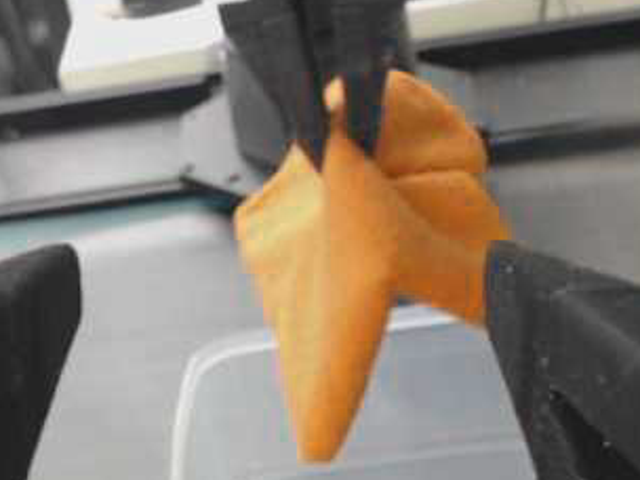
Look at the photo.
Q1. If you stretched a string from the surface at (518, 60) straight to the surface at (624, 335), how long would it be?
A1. That's roughly 32.9 inches.

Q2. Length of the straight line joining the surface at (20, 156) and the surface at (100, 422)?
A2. Just about 12.3 inches.

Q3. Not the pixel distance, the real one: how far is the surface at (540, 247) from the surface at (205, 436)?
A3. Just about 9.3 inches.

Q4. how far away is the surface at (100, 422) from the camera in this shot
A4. About 25.8 inches.

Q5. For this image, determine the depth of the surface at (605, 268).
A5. Around 27.7 inches.

